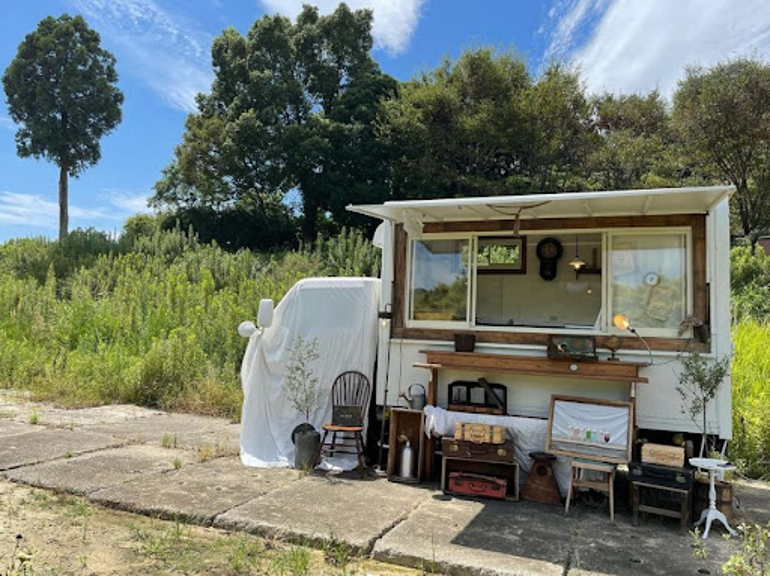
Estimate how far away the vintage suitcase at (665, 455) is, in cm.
432.2
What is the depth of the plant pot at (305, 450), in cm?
544.1
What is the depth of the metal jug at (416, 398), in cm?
546.9
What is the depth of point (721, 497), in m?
4.18
